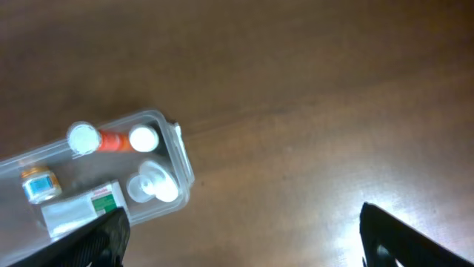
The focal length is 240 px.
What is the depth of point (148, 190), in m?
0.268
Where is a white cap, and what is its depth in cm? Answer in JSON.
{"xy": [144, 138], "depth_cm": 29.0}
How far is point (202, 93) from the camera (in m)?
0.405
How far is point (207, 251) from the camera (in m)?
0.398
